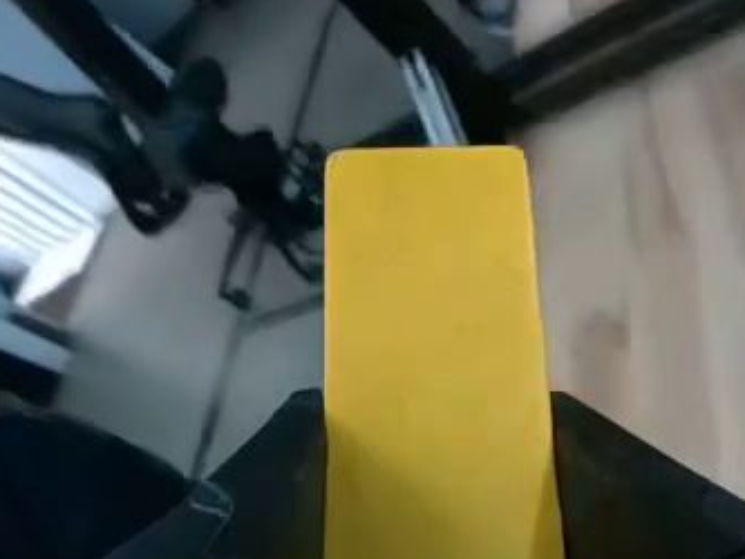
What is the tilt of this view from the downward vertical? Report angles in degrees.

Around 55 degrees

